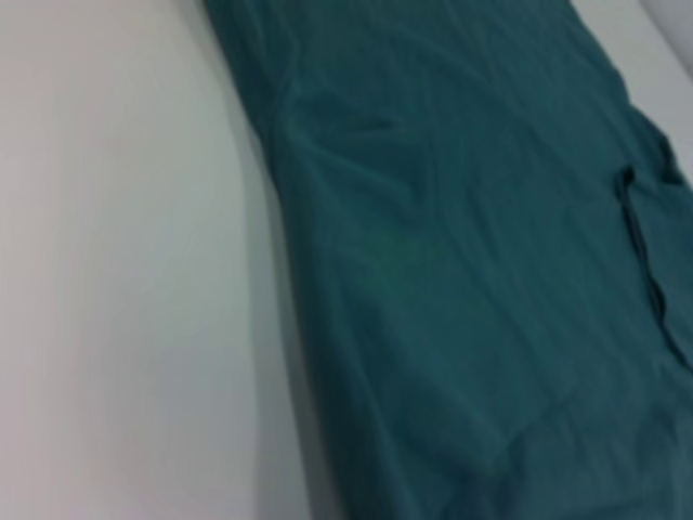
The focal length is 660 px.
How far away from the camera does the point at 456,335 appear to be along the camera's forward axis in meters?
0.285

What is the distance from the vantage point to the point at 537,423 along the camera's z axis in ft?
0.943

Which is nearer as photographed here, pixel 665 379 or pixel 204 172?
pixel 204 172

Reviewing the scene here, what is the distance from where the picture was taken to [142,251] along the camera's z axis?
8.22 inches

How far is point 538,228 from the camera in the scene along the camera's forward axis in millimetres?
384

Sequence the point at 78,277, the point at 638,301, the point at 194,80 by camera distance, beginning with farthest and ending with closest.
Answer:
1. the point at 638,301
2. the point at 194,80
3. the point at 78,277

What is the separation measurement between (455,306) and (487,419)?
5.4 cm

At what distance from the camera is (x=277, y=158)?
10.84 inches

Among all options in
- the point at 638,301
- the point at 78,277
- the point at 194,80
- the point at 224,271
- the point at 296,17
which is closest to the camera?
the point at 78,277

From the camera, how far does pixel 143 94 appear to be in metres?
0.246

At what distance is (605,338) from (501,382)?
0.107 m

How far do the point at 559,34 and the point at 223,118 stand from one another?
0.471 metres

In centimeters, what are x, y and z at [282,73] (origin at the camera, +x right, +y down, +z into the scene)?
(-2.6, -8.8, 30.5)

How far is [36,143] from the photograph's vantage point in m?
0.206

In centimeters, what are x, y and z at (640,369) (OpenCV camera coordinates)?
(16.6, 5.8, 36.7)

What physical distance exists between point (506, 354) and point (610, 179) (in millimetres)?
260

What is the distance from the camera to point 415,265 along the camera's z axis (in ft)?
0.967

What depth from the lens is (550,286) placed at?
35.7 centimetres

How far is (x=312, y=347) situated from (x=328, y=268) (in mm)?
34

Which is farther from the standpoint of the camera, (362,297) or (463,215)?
(463,215)

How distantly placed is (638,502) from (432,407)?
130mm

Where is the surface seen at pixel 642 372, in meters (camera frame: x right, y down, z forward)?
(0.167, 0.059, 0.367)
